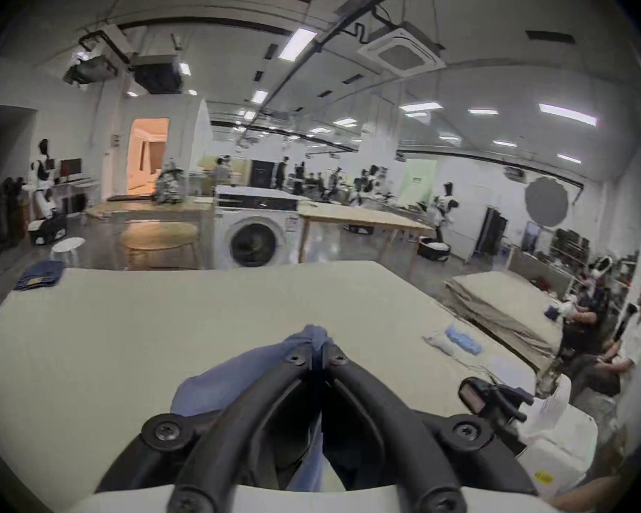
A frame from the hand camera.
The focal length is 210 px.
farthest of pixel (447, 292) and pixel (419, 394): pixel (447, 292)
depth at pixel (326, 247): 3.55 meters
pixel (176, 202) depth: 1.24 meters
depth to pixel (475, 276): 1.85 meters
closer: pixel (431, 380) or pixel (270, 316): pixel (431, 380)
3D distance between pixel (431, 380) and pixel (270, 316): 0.54 meters
